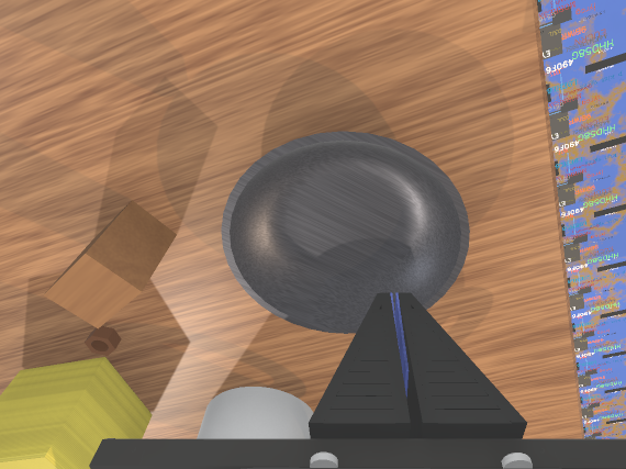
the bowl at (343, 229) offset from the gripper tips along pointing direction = 0.049m
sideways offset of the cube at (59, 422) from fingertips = left 0.141m
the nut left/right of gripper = left
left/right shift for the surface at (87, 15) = left 0.096m
